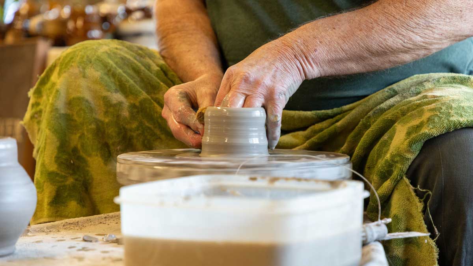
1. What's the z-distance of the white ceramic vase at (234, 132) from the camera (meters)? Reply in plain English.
I'd estimate 1.08 m.
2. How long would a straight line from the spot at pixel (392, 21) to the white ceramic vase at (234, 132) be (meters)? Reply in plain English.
0.32 m or so.
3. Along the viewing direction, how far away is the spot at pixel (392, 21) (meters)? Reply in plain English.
That's 1.21 m.
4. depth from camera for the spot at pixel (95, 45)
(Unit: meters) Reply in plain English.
The depth is 1.42 m.
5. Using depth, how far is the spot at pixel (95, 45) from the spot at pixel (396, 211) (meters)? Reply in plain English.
approx 0.64 m
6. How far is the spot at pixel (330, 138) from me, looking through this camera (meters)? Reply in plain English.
The depth is 1.32 m.
